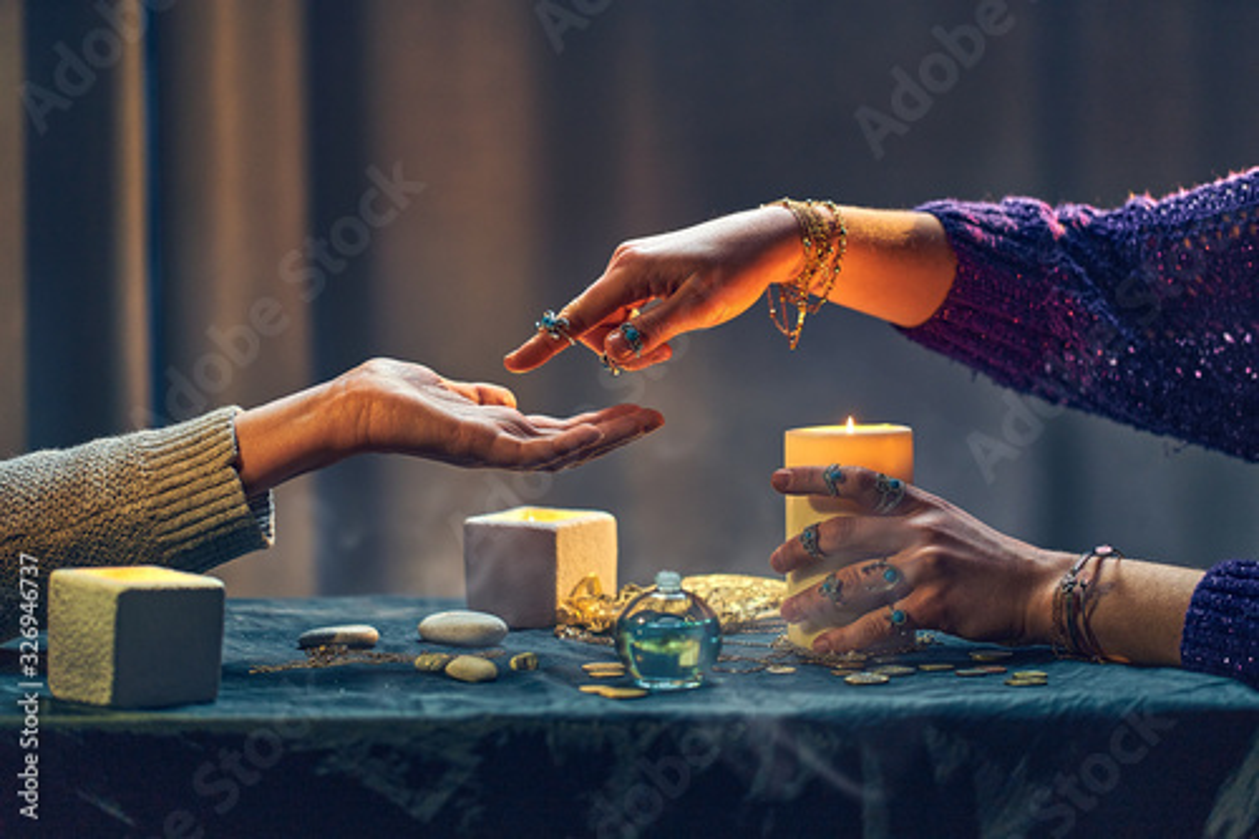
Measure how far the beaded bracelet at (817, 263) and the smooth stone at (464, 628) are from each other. They're about 11.6 inches apart.
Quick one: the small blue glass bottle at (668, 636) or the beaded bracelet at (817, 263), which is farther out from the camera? The beaded bracelet is the more distant one.
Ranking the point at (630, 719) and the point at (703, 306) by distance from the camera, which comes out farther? The point at (703, 306), by depth.
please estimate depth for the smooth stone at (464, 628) Close to 38.6 inches.
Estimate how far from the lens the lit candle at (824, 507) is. Looks like 37.5 inches.
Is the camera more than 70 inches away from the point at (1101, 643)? no
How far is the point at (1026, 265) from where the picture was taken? 41.7 inches.
